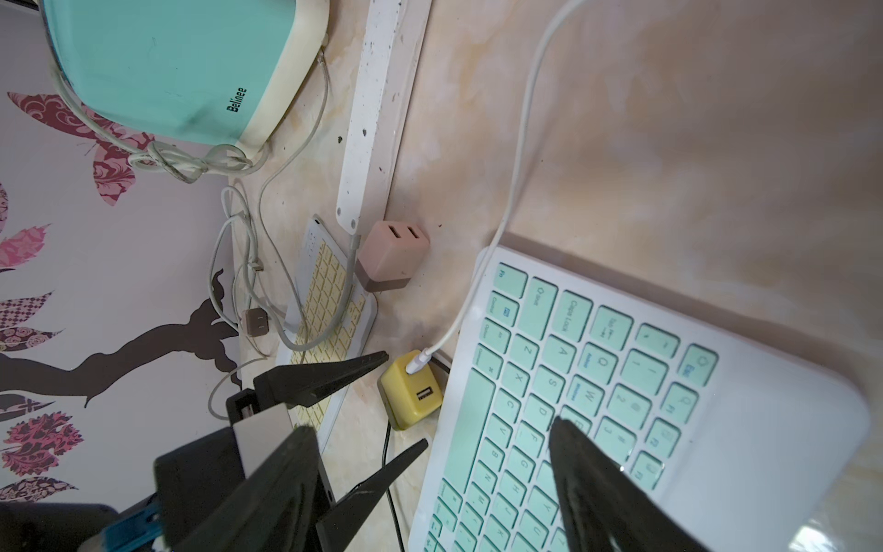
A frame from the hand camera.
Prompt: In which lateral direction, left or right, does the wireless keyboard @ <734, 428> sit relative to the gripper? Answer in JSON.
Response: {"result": "right"}

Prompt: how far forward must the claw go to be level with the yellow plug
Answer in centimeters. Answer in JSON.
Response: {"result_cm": 9.4}

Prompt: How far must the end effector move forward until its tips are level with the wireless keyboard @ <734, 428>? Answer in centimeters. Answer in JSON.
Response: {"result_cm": 1.8}

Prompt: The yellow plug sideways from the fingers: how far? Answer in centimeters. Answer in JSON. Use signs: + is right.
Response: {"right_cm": -1.6}

